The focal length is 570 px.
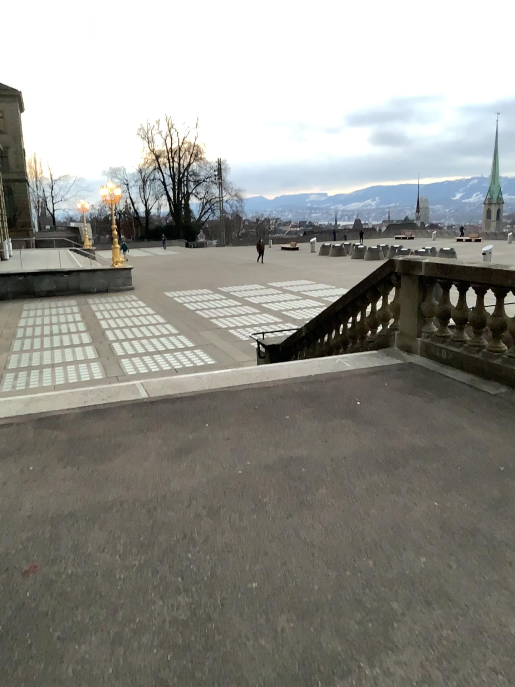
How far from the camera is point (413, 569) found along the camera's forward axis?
2580mm

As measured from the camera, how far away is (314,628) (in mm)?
2219

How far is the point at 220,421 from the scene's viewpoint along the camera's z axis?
182 inches

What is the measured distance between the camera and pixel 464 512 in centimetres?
306

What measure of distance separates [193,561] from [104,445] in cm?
168

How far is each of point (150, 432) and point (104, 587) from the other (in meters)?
1.93

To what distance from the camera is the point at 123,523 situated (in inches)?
121

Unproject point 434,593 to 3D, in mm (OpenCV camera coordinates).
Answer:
(753, 1087, 2408)

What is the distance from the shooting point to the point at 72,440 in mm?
4266

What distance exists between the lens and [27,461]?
3900mm

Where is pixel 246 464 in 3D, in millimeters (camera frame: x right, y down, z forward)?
(-64, 852, 3783)

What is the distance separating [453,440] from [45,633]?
2.90 m

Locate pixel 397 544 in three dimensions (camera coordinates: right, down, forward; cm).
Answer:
(69, 102, 278)

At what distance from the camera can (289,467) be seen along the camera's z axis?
3.71 meters

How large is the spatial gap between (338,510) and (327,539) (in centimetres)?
31

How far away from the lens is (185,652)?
212cm

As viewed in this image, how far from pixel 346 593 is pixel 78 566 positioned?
125 centimetres
